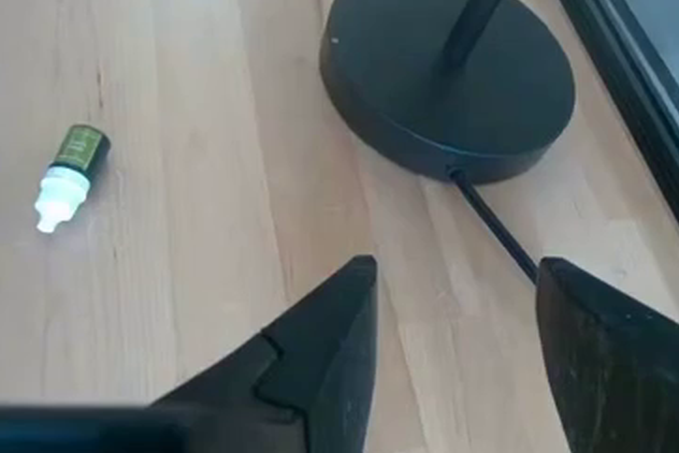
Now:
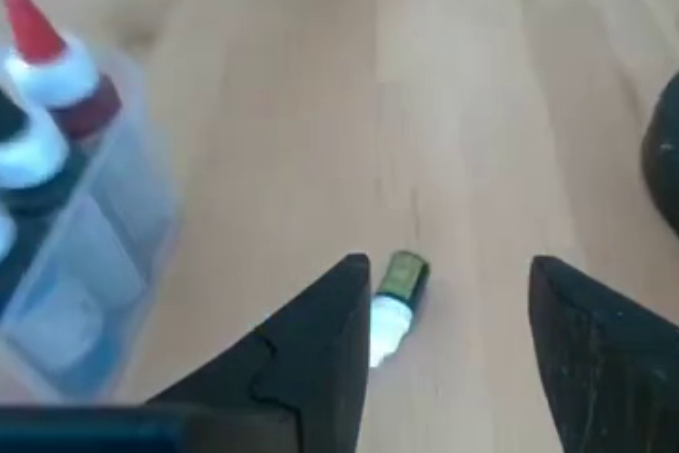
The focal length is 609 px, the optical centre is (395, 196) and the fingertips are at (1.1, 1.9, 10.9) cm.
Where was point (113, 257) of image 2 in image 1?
out of view
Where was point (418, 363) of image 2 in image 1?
[96, 231]
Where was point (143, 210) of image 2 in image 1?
out of view
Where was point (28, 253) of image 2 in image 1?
out of view
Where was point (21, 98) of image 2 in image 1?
out of view
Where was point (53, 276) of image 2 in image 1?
out of view
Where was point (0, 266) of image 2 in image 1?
out of view
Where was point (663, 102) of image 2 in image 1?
[336, 1]
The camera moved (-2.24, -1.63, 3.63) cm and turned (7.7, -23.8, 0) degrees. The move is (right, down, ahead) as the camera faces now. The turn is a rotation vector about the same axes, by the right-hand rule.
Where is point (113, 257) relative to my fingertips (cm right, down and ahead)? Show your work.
Same point in image 1: out of view, so can't triangulate
Estimated depth ~ 23.4 cm
Right of the camera = (x - centre x) * depth / focal length = (113 - 395) * 23.4 / 609 = -10.8 cm
Down from the camera = (y - centre y) * depth / focal length = (257 - 196) * 23.4 / 609 = 2.3 cm
From the fingertips = (right, down, depth) - fingertips = (-10.8, 2.3, 23.4) - (1.1, 1.9, 10.9) = (-11.9, 0.4, 12.5) cm
Between the fingers? no
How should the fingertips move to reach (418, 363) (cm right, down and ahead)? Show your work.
Same point in image 1: (96, 231)
Lens distortion: small
Corrected for the turn = (96, 231) rotated by (-7.7, 23.8, 0) degrees = (368, 307)
Disparity in y = 307 - 363 = -56 px
Pixels from centre = 307 - 196 = 111 px
Depth = (focal length * move down - pixels from centre * move ahead) / disparity = (609 * (-1.63) - 111 * 3.63) / (-56) = (-992.67 - 402.93) / (-56) = -1395.6 / (-56) = 24.9 cm
Right of the camera = (x - centre x) * depth / focal length = (418 - 395) * 24.9 / 609 = 0.9 cm
Down from the camera = (y - centre y) * depth / focal length = (363 - 196) * 24.9 / 609 = 6.8 cm
From the fingertips = (right, down, depth) - fingertips = (0.9, 6.8, 24.9) - (1.1, 1.9, 10.9) = (-0.2, 4.9, 14.0) cm
Between the fingers? no
